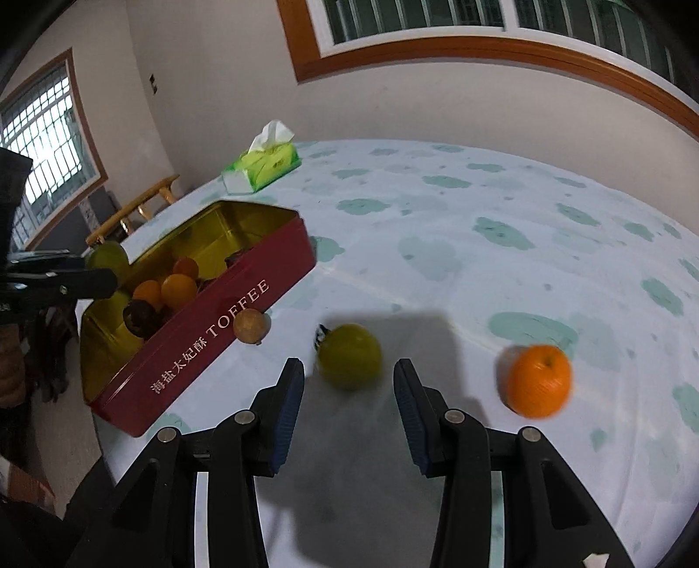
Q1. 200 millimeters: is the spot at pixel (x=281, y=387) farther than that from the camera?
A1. no

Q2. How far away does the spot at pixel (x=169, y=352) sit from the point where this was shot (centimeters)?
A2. roughly 15.0 centimeters

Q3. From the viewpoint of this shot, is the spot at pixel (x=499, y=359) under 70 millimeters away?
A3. no

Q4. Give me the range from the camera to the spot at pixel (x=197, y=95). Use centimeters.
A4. roughly 114.1 centimeters

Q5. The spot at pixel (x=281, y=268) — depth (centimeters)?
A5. roughly 20.9 centimeters

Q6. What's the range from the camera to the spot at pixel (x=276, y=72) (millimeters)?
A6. roughly 783 millimeters

